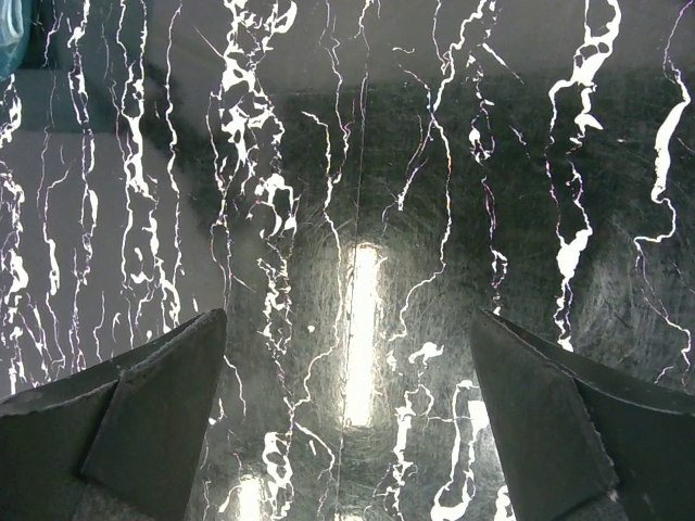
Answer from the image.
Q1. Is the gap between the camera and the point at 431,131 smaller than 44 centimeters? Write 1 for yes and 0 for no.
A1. 1

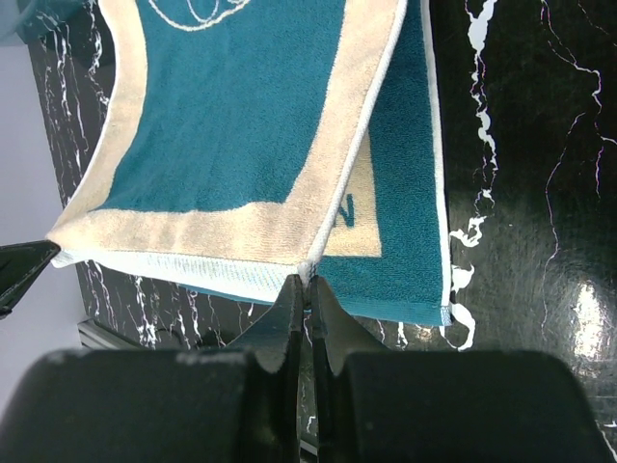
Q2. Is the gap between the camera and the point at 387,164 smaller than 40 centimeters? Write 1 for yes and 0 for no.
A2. 1

